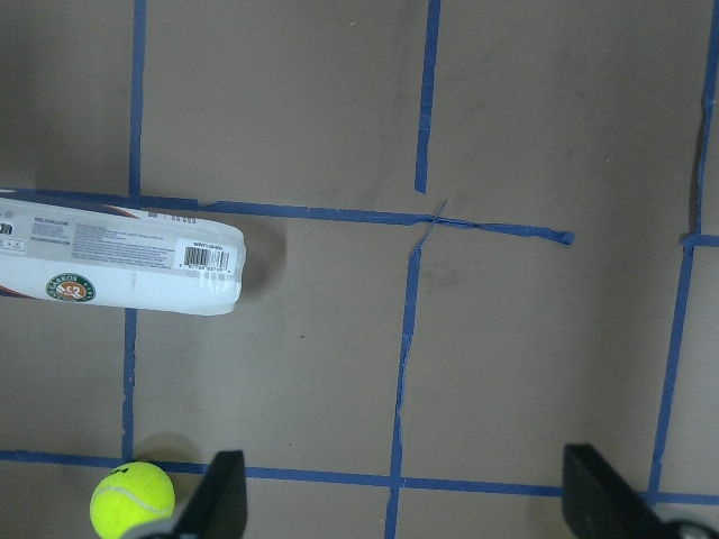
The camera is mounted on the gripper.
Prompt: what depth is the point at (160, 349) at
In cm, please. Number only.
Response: 46.3

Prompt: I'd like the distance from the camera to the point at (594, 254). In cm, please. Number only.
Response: 45.3

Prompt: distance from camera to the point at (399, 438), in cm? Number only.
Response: 47.3

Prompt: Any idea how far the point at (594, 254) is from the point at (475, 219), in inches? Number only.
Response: 4.3

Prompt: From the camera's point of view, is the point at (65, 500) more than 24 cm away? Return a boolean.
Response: True

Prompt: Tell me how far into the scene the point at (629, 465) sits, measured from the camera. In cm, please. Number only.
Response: 47.7

